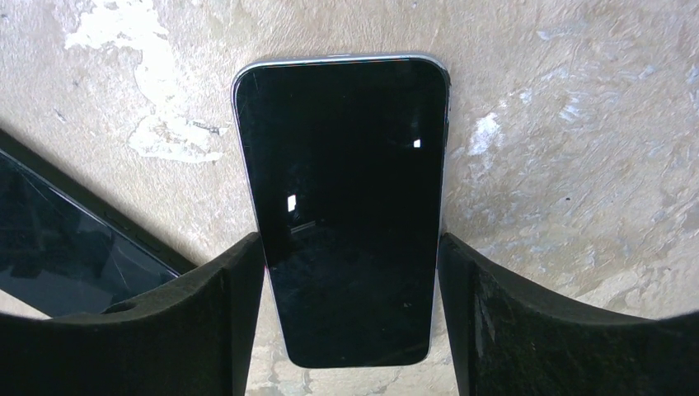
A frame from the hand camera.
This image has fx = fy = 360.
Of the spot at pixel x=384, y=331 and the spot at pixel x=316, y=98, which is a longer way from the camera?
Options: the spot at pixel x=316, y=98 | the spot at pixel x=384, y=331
the spot at pixel x=384, y=331
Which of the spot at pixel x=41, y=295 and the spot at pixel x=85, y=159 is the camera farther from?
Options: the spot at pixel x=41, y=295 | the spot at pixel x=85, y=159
the spot at pixel x=41, y=295
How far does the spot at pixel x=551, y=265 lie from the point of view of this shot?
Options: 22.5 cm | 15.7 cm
15.7 cm
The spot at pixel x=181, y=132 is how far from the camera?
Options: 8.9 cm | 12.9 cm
12.9 cm
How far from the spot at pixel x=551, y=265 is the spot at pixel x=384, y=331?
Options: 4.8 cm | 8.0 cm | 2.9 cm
8.0 cm
